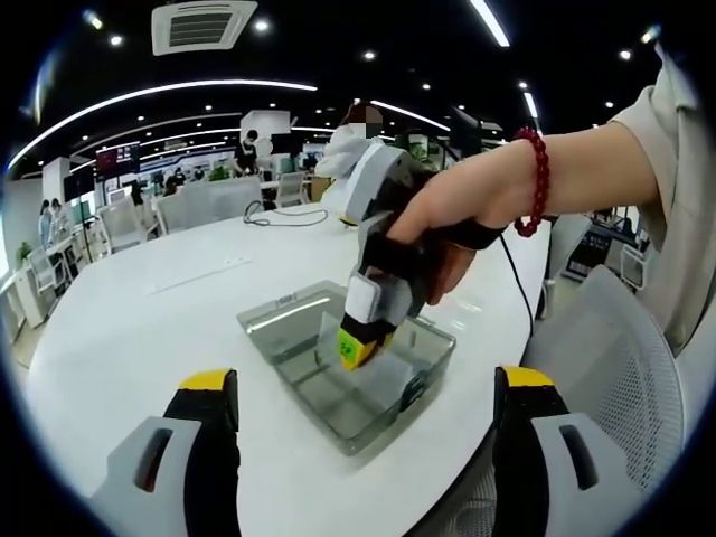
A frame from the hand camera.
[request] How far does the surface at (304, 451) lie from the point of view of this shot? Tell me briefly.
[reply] Estimated at 15.7cm.
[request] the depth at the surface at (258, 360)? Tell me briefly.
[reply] It's 25.7cm away.
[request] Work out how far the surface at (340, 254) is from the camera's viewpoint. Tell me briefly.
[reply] Around 58.5cm.
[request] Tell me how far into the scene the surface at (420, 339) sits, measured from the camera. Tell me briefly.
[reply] Approximately 26.8cm.
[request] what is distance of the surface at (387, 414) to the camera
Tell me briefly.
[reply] Maybe 16.3cm.
